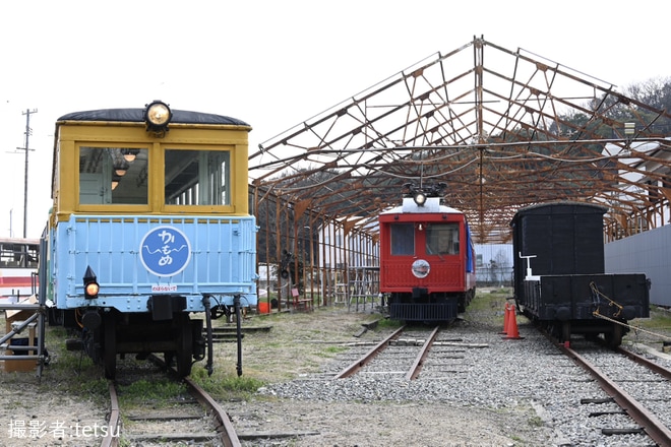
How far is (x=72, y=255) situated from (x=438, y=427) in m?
4.15

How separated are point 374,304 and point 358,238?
8.66m

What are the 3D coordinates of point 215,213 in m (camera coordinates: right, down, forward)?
(-1.34, -0.11, 8.80)

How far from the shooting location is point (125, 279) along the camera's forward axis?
27.5ft

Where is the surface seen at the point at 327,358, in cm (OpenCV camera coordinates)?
(-13, 223, 1313)

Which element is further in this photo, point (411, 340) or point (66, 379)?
point (411, 340)

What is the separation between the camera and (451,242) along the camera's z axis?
62.4 feet

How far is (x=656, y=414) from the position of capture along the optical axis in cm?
734

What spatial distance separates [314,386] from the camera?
9.27 m

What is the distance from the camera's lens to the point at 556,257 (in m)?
16.4

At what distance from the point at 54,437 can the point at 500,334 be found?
41.3 ft

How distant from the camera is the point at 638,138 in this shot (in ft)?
59.1

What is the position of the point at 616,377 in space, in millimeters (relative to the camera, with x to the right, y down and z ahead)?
(3606, 1976, 10156)

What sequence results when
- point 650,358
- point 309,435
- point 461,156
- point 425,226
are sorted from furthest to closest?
1. point 461,156
2. point 425,226
3. point 650,358
4. point 309,435

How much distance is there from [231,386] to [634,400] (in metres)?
4.29

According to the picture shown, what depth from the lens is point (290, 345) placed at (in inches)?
591

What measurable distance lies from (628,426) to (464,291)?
1212 centimetres

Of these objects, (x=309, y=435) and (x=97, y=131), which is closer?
(x=309, y=435)

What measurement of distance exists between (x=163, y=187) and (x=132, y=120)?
0.79 metres

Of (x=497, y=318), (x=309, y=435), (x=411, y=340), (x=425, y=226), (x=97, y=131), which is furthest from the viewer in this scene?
(x=497, y=318)

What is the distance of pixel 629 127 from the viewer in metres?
18.8

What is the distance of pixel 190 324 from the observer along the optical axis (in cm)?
907

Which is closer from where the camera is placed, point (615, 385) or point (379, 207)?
point (615, 385)
